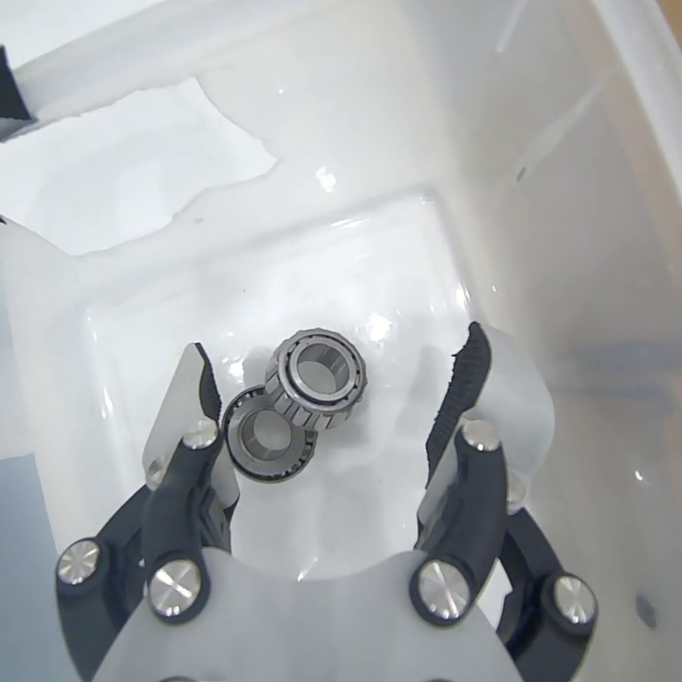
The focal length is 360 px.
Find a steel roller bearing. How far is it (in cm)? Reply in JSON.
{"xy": [316, 378], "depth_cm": 13.1}
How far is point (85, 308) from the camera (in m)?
0.16
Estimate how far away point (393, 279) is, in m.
0.15
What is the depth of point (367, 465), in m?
0.15
